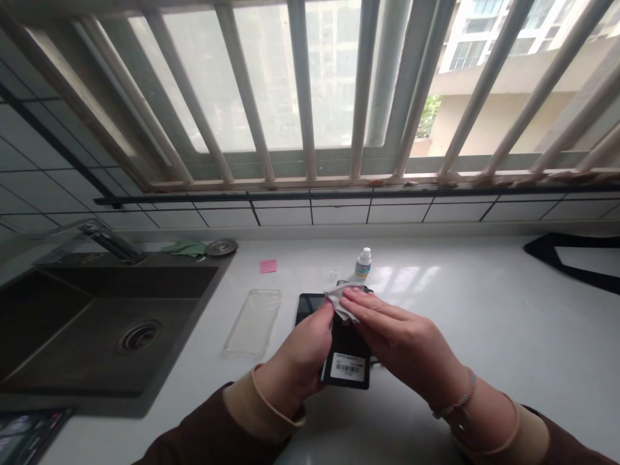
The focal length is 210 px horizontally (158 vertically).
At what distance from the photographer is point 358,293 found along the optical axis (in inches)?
11.70

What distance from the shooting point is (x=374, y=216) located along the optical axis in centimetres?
55.2

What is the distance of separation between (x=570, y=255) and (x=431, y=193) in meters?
0.344

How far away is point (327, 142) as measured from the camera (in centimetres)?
55.4

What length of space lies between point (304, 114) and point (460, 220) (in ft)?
1.682

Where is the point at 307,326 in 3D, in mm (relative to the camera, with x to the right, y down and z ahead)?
(-3, 157, 257)

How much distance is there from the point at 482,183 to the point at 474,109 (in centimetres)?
20.1

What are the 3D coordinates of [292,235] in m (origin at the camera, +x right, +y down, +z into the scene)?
(-0.050, 0.013, 0.592)

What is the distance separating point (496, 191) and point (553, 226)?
215mm

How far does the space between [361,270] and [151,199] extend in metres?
0.568

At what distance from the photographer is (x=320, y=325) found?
0.253 metres

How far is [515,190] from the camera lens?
471mm

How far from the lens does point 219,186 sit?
0.508 metres

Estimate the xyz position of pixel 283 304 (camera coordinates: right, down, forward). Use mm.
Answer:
(-53, 197, 420)

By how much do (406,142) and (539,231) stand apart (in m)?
0.479

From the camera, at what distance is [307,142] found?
0.424 m

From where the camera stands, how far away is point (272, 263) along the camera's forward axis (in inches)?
20.71

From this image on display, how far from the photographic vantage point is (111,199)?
53.4 centimetres
